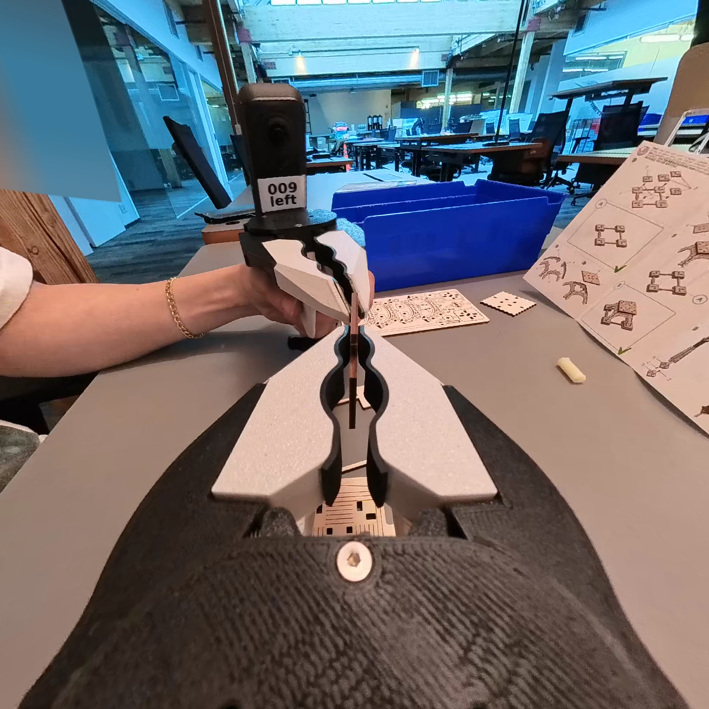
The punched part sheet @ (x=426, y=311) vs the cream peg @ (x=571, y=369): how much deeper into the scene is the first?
0.109 m
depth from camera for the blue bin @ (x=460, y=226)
0.383 m
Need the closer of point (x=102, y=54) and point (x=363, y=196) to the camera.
point (x=363, y=196)
